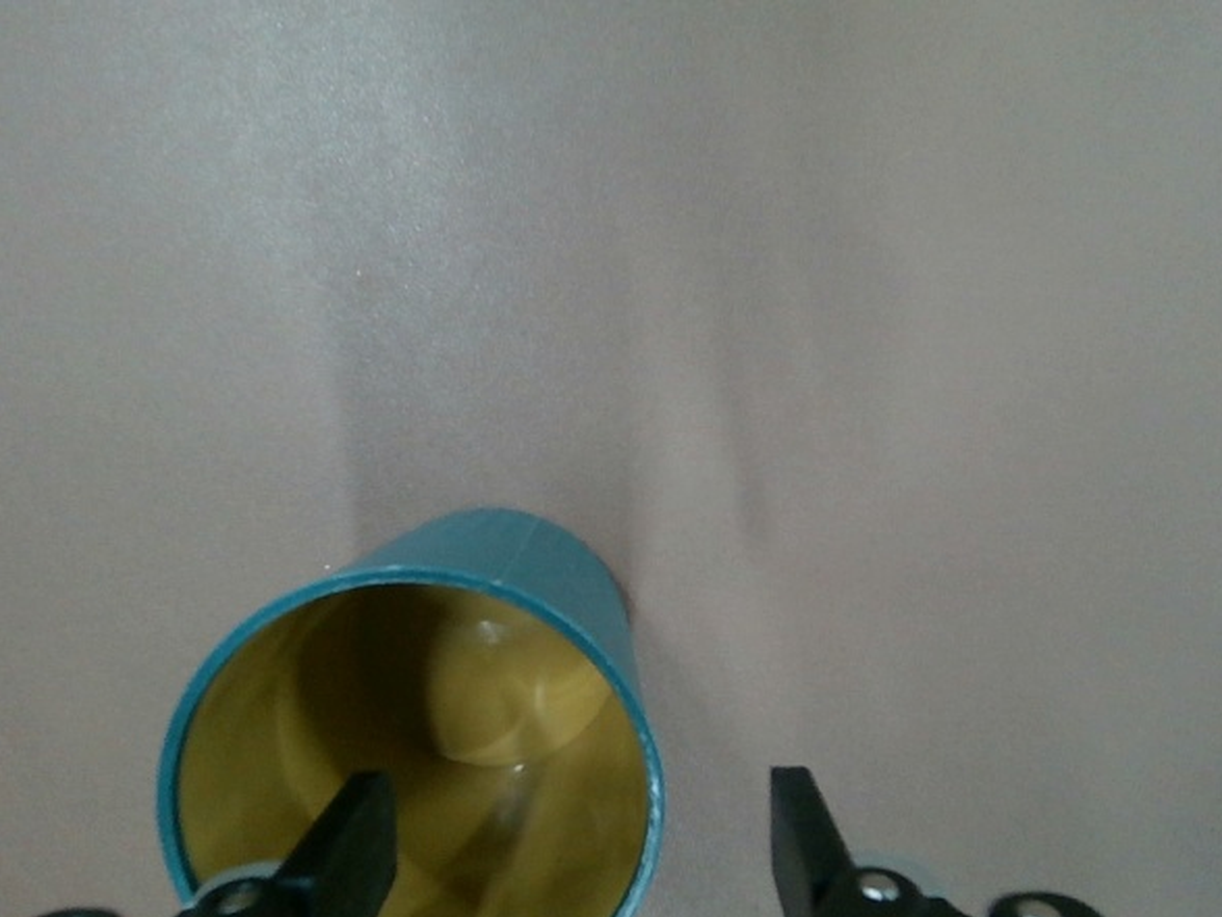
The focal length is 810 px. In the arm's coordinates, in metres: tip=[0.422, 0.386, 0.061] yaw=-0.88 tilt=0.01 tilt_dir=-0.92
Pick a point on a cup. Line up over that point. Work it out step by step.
Cup: at (460, 664)
Where the gripper would land: (592, 695)
Offset right in the image ≈ -0.036 m
Offset up in the image ≈ 0.010 m
Image right, in the arm's axes = (cos(yaw), sin(yaw)) = (cos(-0.88), sin(-0.88)) = (0.637, -0.771)
Image up, in the arm's axes = (-sin(yaw), cos(yaw)) = (0.771, 0.637)
Move = offset right × image right + offset up × image up = -0.036 × (0.637, -0.771) + 0.010 × (0.771, 0.637) = (-0.015, 0.034) m
New position = tip + move = (0.422, 0.386) + (-0.015, 0.034) = (0.407, 0.420) m
Length of the move = √((-0.015)² + 0.034²) = 0.037 m
Lined up to begin with (within 0.02 m)? 0.037 ≥ 0.02, so no
